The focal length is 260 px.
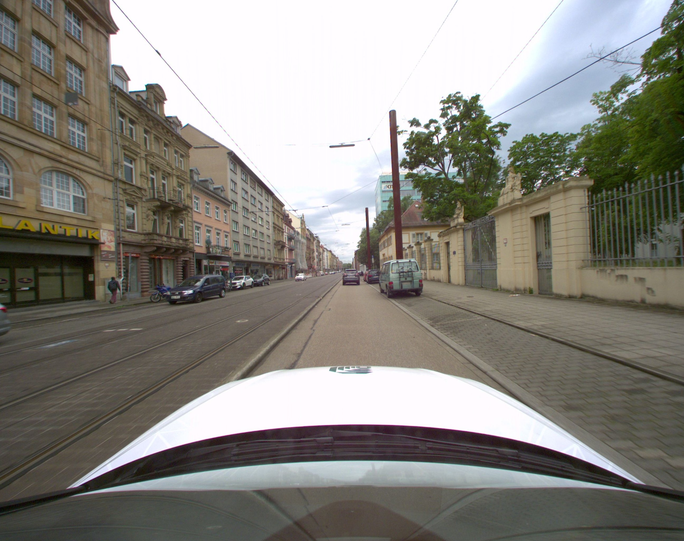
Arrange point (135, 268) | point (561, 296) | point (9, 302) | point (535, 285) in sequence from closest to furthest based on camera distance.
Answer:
point (9, 302) < point (561, 296) < point (535, 285) < point (135, 268)

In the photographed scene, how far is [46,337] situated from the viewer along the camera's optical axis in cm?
732

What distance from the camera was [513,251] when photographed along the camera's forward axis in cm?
1134

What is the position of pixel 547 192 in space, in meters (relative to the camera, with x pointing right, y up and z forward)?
(7.30, 2.73, 9.32)

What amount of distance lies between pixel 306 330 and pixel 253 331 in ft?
4.19

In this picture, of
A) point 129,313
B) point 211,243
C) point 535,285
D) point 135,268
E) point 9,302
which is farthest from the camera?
point 211,243

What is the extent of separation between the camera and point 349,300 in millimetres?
13288

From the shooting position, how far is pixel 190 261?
2638cm

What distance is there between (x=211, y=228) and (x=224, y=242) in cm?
360

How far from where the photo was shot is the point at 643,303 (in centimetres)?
665

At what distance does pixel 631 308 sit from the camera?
21.4 feet

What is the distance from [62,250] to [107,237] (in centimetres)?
265

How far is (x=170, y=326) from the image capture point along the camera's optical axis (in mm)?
7372

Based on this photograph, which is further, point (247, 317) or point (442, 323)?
point (247, 317)

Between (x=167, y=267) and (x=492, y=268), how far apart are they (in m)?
26.9

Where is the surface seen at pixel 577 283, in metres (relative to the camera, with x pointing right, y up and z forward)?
(7.65, -0.46, 8.49)

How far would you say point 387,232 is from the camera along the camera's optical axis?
43340 mm

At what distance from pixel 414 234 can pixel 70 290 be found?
3679cm

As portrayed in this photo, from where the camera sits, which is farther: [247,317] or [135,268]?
[135,268]

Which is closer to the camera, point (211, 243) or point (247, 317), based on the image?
point (247, 317)

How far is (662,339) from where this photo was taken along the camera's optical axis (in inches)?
166

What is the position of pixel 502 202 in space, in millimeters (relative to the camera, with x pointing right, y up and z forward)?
(7228, 3050, 11904)

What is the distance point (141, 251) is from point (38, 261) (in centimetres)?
603
